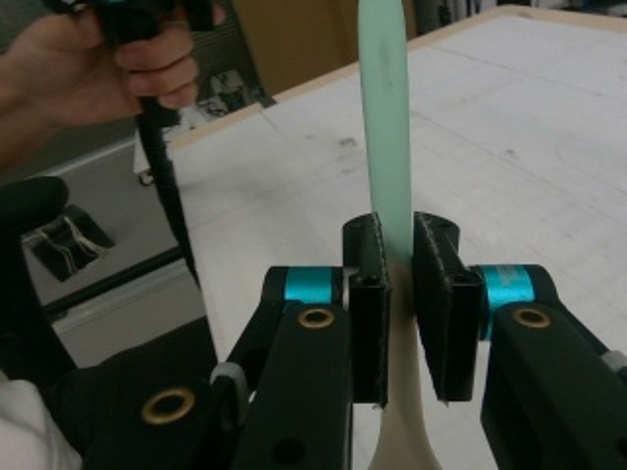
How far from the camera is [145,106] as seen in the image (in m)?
0.314

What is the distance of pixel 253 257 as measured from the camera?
323 millimetres

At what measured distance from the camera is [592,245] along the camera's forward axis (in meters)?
0.234

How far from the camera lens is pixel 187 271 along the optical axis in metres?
1.430

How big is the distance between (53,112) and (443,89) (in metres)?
0.362

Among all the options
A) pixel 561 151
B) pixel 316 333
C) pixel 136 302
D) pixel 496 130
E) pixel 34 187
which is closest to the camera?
pixel 316 333

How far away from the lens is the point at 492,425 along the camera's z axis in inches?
2.76

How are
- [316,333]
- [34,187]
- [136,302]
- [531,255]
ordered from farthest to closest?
[136,302], [34,187], [531,255], [316,333]

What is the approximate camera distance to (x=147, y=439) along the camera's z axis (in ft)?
0.165

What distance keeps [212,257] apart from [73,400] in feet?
0.550

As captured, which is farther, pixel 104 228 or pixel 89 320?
pixel 104 228

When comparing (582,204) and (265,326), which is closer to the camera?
(265,326)

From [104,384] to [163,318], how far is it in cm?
95.2

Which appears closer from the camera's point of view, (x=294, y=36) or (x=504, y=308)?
(x=504, y=308)

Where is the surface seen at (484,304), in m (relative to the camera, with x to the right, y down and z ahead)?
(0.030, 0.012, 0.073)

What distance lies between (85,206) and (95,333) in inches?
38.21

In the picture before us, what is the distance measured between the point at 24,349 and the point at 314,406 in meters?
0.542

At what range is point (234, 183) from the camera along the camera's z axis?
426 mm

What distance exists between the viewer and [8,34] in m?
2.158

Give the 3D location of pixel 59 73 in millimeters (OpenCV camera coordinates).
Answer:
(-168, -108, 299)

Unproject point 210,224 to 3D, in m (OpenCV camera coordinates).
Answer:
(-0.088, -0.009, 0.378)

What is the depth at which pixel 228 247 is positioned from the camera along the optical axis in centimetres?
34.2
